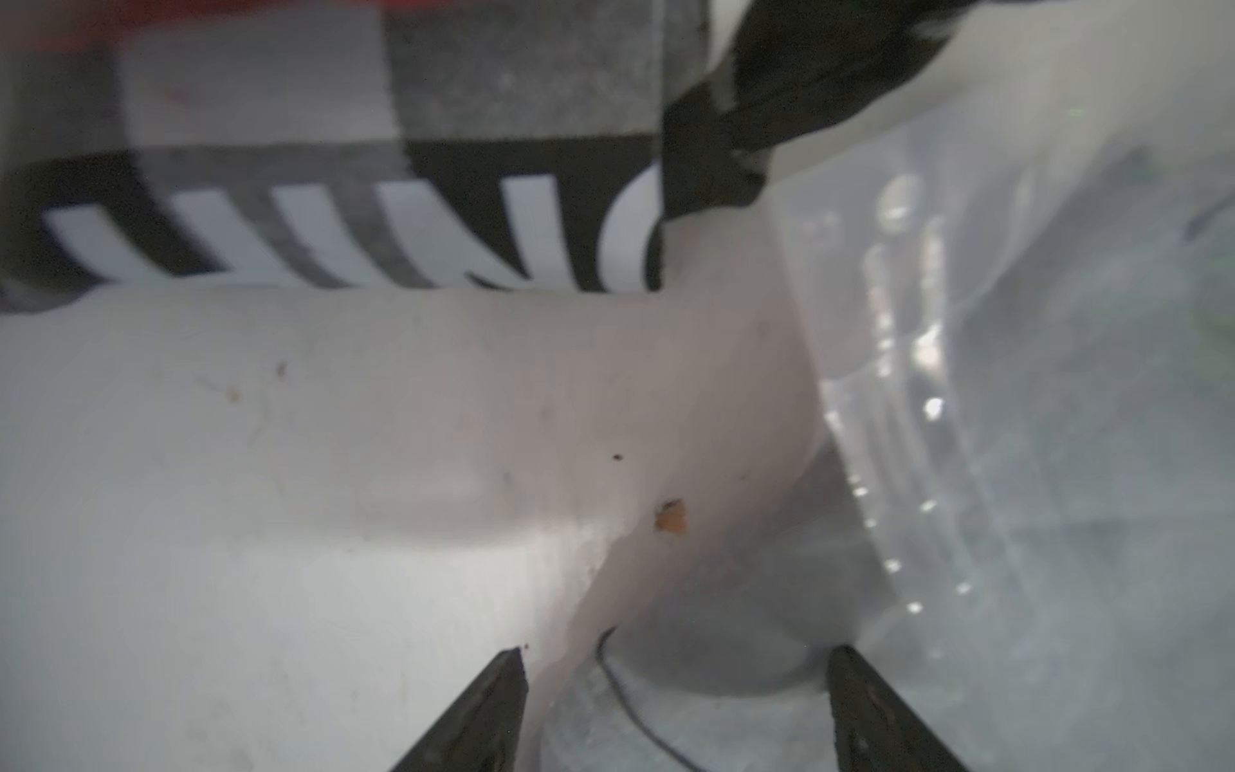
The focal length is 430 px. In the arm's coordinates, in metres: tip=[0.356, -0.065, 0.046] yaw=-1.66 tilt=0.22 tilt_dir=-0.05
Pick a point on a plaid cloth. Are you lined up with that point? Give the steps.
Plaid cloth: at (314, 143)
Where the gripper would land: (633, 581)
Offset right in the picture ≈ -0.045 m
Offset up in the picture ≈ 0.090 m
Picture right, in the arm's axes = (cos(yaw), sin(yaw)) = (cos(-1.66), sin(-1.66)) = (-0.089, -0.996)
Picture up, in the arm's axes = (-sin(yaw), cos(yaw)) = (0.996, -0.089)
Move = offset right · picture right + offset up · picture up = -0.045 · (-0.089, -0.996) + 0.090 · (0.996, -0.089) = (0.094, 0.037) m
Target = tip + move = (0.356, -0.065) + (0.094, 0.037) = (0.450, -0.028) m
Distance to move = √(0.094² + 0.037²) = 0.101 m
Lined up (within 0.02 m)? 0.101 ≥ 0.02, so no
